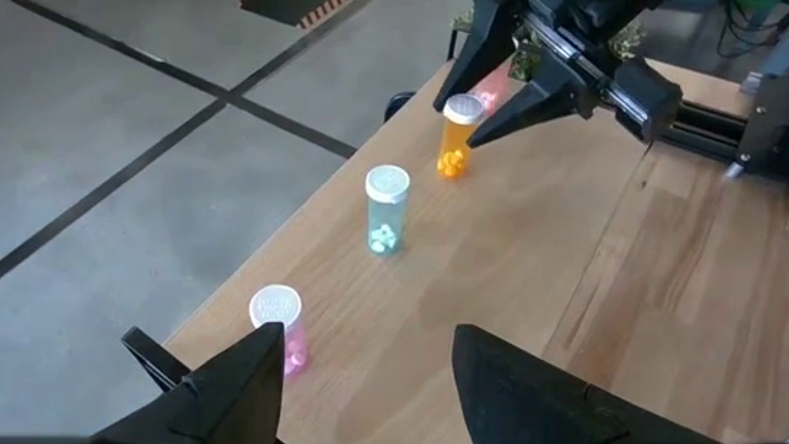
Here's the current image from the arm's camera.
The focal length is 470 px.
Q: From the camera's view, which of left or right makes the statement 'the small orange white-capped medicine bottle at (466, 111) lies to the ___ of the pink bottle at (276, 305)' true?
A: Right
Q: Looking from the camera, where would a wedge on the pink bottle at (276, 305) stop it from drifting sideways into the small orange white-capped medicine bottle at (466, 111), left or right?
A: Right
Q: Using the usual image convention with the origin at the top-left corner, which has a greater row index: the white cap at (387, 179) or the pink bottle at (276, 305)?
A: The pink bottle
